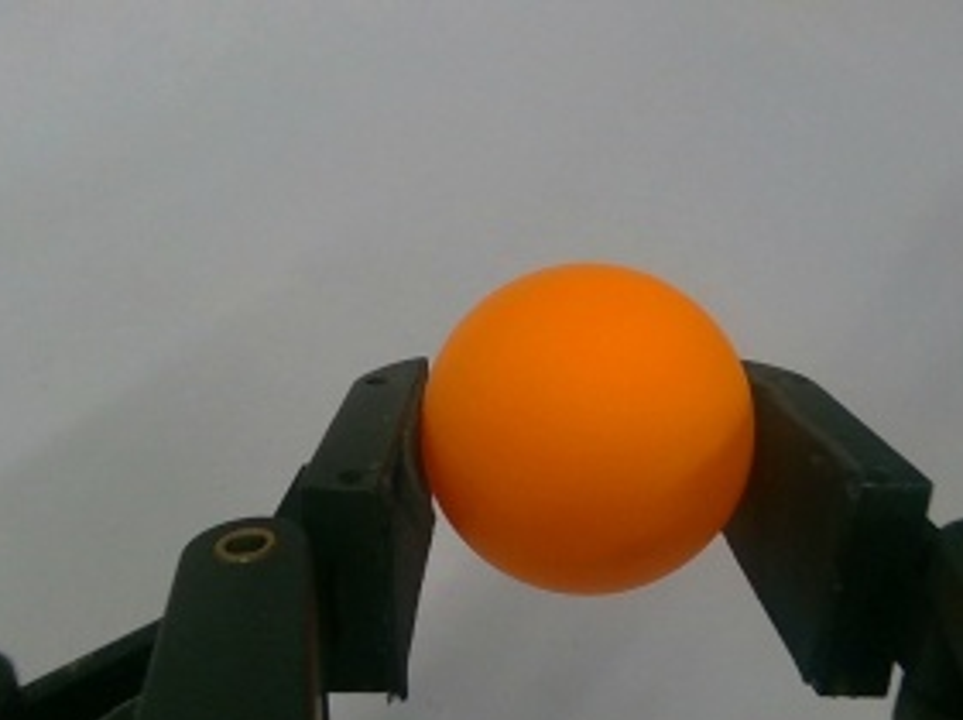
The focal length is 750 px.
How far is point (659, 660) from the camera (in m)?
0.177
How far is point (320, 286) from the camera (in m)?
0.197
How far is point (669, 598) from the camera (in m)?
0.183
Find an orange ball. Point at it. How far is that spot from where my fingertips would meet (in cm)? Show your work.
Where the fingertips would meet: at (567, 425), depth ≈ 11.2 cm
Orange ball: at (587, 399), depth ≈ 8.1 cm
Ahead = object depth - fingertip depth = 8.1 - 11.2 = -3.1 cm
Right of the fingertips ≈ 0.0 cm
Down from the fingertips ≈ -0.3 cm
Total distance = √(ahead² + right² + down²) = √((-3.1)² + 0.0² + (-0.3)²) = 3.1 cm
